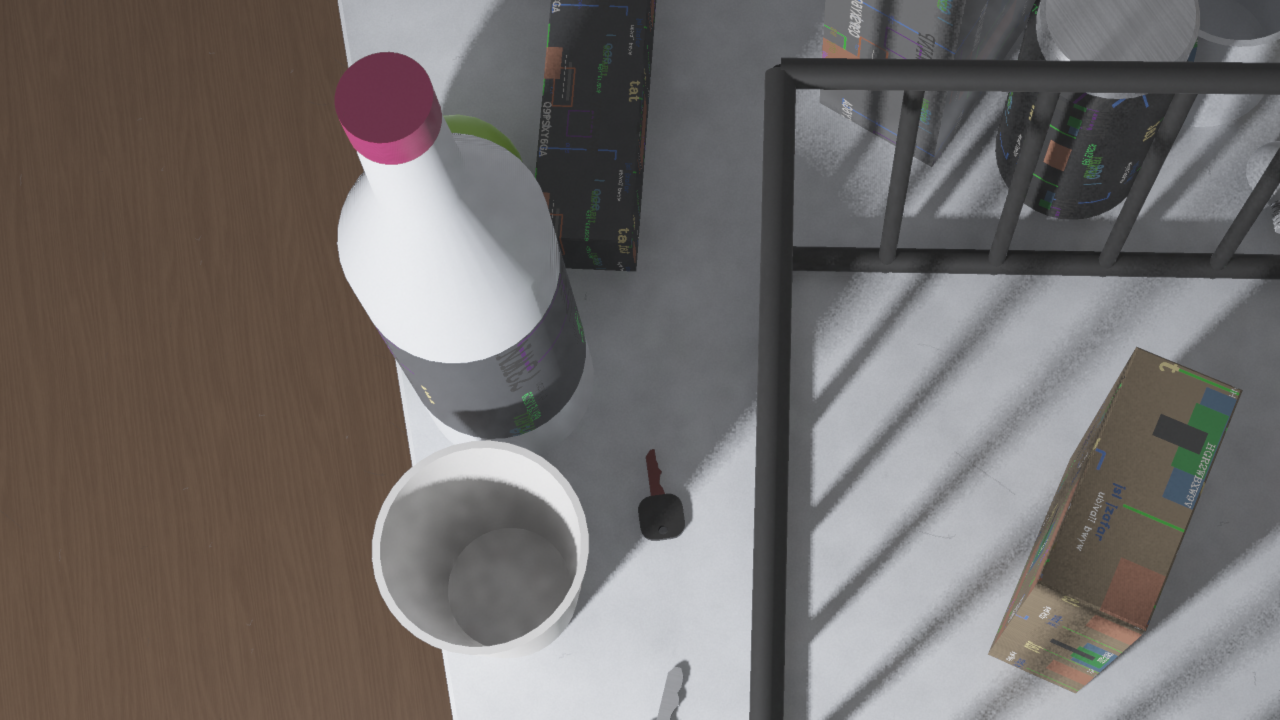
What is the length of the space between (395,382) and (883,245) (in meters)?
0.782

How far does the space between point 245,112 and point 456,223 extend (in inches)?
41.01

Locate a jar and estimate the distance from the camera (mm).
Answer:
[1094, 125], 790 mm

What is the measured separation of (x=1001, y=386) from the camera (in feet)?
2.865

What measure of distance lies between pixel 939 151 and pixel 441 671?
0.753m

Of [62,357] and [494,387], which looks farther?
[62,357]

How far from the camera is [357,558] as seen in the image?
1.541 metres

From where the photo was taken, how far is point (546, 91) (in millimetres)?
885

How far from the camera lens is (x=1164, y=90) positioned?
2.274 ft

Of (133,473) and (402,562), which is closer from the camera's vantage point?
(402,562)

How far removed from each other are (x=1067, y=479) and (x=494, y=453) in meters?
0.228

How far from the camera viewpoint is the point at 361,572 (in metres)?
1.538

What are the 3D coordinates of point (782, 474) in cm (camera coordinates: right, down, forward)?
(4.7, 3.8, 65.9)

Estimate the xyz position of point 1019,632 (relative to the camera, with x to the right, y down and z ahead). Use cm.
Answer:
(14.6, 10.5, 77.0)

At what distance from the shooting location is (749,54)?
927 mm

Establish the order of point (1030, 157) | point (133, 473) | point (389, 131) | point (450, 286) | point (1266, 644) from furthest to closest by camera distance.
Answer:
point (133, 473) > point (1266, 644) > point (1030, 157) > point (450, 286) > point (389, 131)

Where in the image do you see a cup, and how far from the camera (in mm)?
(482,550), 862 mm

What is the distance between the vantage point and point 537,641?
0.786 metres

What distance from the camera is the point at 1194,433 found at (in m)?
0.694
